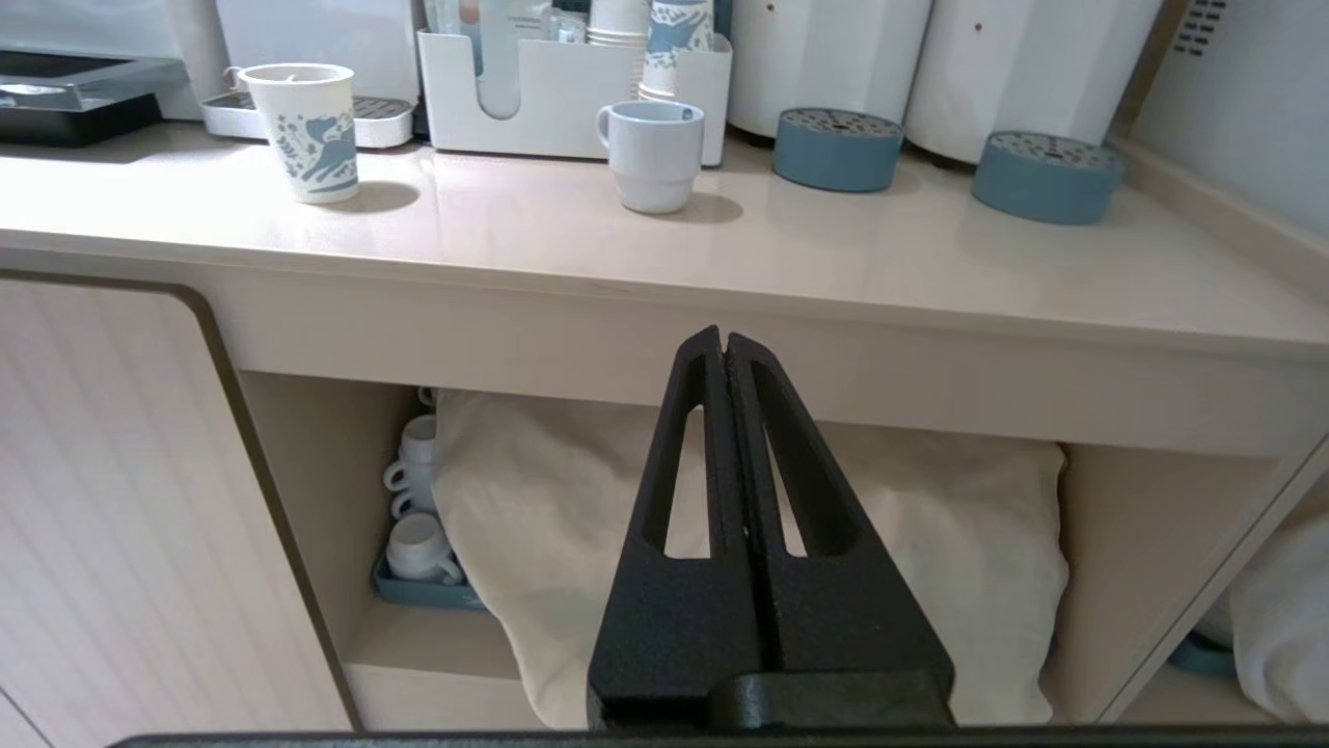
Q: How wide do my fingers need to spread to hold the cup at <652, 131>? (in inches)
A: 3 inches
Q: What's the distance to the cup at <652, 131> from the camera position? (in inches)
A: 20 inches
